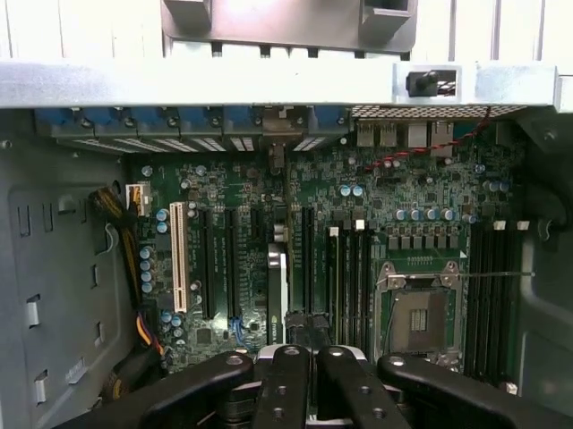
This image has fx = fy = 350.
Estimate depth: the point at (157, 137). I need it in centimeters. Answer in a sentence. The estimated depth of the point at (157, 137) from the camera is 17.5 centimeters.
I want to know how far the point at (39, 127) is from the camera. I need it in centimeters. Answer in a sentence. The range from the camera to the point at (39, 127) is 16.4 centimeters.
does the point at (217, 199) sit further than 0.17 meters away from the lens yes
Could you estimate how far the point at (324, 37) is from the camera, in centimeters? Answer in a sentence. The point at (324, 37) is at a depth of 28.9 centimeters.
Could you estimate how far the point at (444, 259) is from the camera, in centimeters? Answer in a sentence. From where the picture was taken, the point at (444, 259) is about 29.8 centimeters away.
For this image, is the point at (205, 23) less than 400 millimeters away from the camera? yes
